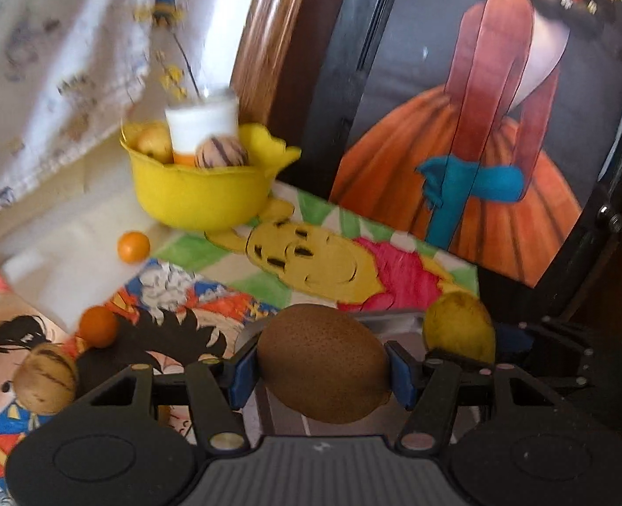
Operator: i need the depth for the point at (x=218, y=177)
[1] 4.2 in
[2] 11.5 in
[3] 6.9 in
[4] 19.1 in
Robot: 2
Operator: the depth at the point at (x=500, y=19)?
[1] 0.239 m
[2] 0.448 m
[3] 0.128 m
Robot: 2
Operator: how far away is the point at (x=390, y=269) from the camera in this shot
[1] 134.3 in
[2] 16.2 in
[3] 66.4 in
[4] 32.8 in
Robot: 2
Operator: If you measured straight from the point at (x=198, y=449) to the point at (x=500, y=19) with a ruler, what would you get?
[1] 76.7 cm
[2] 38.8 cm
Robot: 1
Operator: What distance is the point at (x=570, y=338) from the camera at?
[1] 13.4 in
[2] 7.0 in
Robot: 2
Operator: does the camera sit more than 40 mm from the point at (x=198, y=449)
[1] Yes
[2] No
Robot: 1
